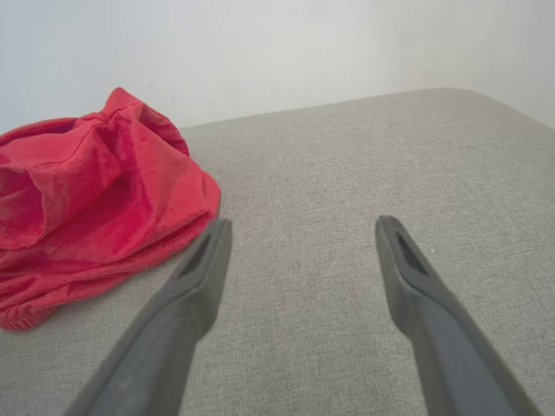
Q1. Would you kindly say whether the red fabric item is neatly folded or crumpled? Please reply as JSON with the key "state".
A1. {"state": "crumpled"}

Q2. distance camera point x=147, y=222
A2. Around 9.7 inches

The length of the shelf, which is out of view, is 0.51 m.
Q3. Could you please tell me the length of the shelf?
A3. The shelf is 0.51 m long.

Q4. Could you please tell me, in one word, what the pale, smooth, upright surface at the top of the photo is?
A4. Wall

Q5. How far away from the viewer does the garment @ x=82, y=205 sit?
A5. Around 9.2 inches

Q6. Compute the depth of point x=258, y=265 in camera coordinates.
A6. Around 10.0 inches

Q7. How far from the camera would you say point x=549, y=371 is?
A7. Around 6.6 inches

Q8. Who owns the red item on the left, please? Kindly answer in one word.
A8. Unknown

